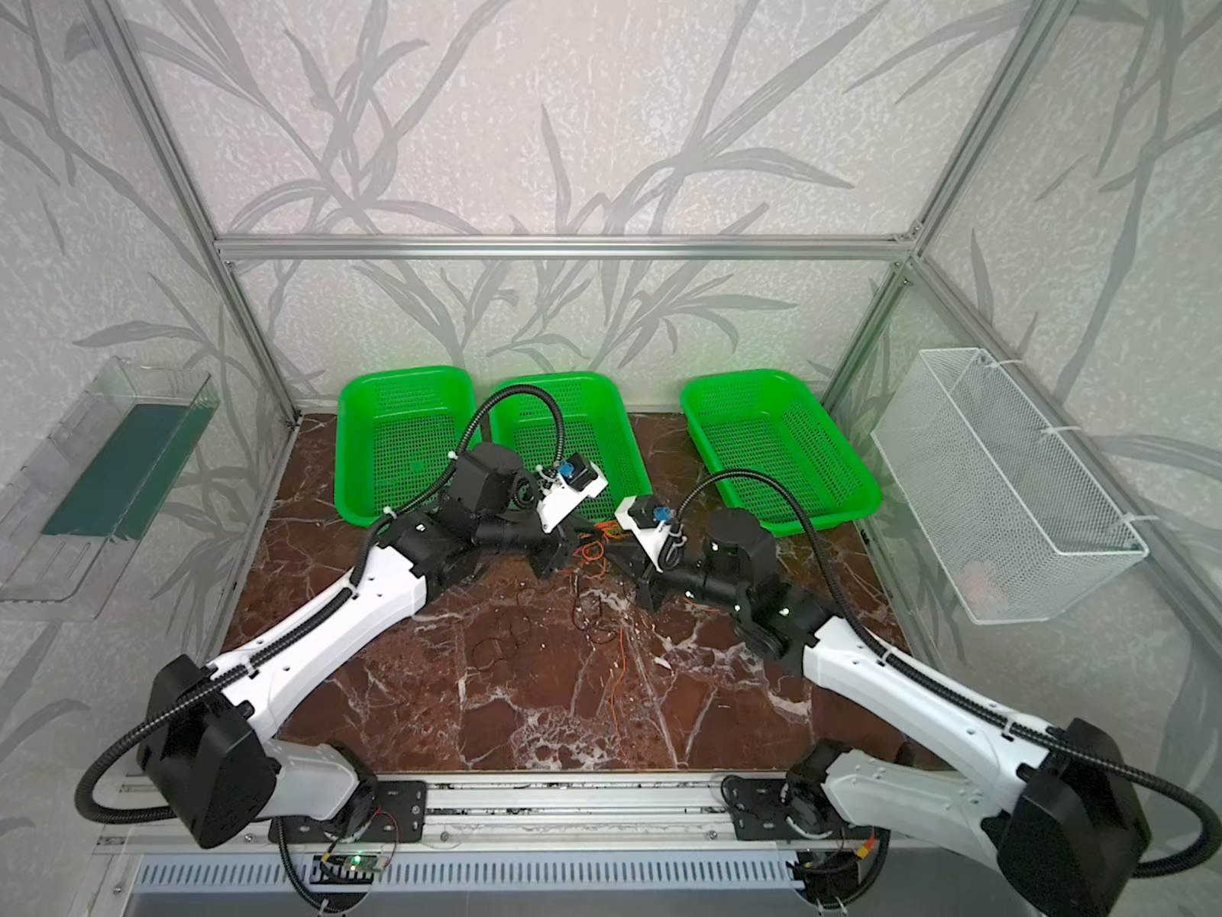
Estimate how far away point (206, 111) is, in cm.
81.8
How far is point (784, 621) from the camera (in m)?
0.573
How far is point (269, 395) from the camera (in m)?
1.190
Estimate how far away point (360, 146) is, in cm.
86.0
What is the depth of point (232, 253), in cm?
95.4
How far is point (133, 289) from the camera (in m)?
0.802
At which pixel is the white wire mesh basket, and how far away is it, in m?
(1023, 536), 0.634 m
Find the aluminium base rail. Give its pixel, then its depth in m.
(468, 813), 0.767 m
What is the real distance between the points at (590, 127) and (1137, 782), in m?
0.921
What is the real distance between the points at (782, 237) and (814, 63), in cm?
25.9
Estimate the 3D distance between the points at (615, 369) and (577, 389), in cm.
9.8
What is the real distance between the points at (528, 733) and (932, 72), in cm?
110.4
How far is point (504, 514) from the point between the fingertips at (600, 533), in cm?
16.1
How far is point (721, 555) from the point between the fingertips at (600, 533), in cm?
16.8
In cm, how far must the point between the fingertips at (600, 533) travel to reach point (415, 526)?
26.1
